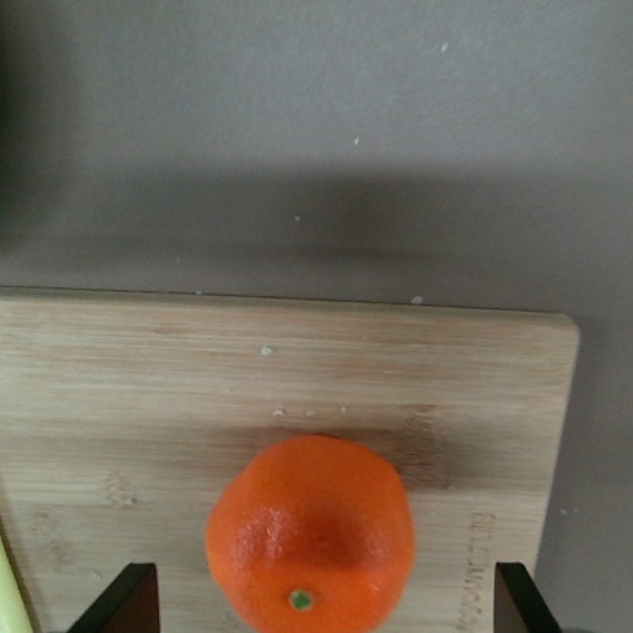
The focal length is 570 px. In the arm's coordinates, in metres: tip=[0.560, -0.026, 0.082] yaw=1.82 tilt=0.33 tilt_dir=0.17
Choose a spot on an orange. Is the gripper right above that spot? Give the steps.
Orange: at (308, 530)
Going straight down, the gripper lands at: (331, 542)
Gap right in the picture ≈ -0.007 m
Gap up in the picture ≈ 0.003 m
Picture right, in the arm's axes = (cos(yaw), sin(yaw)) = (cos(1.82), sin(1.82)) = (-0.247, 0.969)
Picture up, in the arm's axes = (-sin(yaw), cos(yaw)) = (-0.969, -0.247)
Move = gap right * picture right + gap up * picture up = -0.007 * (-0.247, 0.969) + 0.003 * (-0.969, -0.247) = (-0.001, -0.008) m
Target = tip + move = (0.560, -0.026) + (-0.001, -0.008) = (0.559, -0.034) m
Distance to move = sqrt((-0.001)^2 + (-0.008)^2) = 0.008 m
Lined up (within 0.02 m)? 0.008 < 0.02, so yes
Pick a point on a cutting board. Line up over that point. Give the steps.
Cutting board: at (121, 405)
Going straight down, the gripper lands at: (331, 542)
Gap right in the picture ≈ -0.085 m
Gap up in the picture ≈ 0.020 m
Picture right, in the arm's axes = (cos(yaw), sin(yaw)) = (cos(1.82), sin(1.82)) = (-0.247, 0.969)
Picture up, in the arm's axes = (-sin(yaw), cos(yaw)) = (-0.969, -0.247)
Move = gap right * picture right + gap up * picture up = -0.085 * (-0.247, 0.969) + 0.020 * (-0.969, -0.247) = (0.002, -0.087) m
Target = tip + move = (0.560, -0.026) + (0.002, -0.087) = (0.562, -0.113) m
Distance to move = sqrt(0.002^2 + (-0.087)^2) = 0.087 m
Lined up before the move (within 0.02 m)? 0.087 >= 0.02, so no
